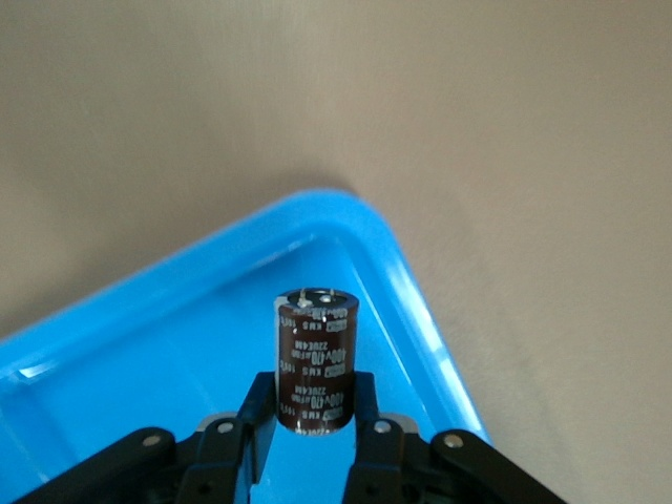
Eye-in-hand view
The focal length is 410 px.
Input: What depth does the camera see pixel 504,90 at? Measure in meters.
Output: roughly 0.202 metres
Input: Checking: how far is pixel 550,91 from my camera right now? Measure in meters.
Output: roughly 0.203 metres
Input: Estimate the camera's range to the glossy blue plastic tray located at 414,305. Measure in meters.
Output: roughly 0.186 metres
Input: Pick the farther one: pixel 92,173 or the capacitor located at 315,362.
Output: pixel 92,173
Input: pixel 591,237 further than 0.3 metres from cam
Output: no
Input: What's the z-distance of pixel 213,394 from the camera? Measure in meters.
Output: roughly 0.225 metres
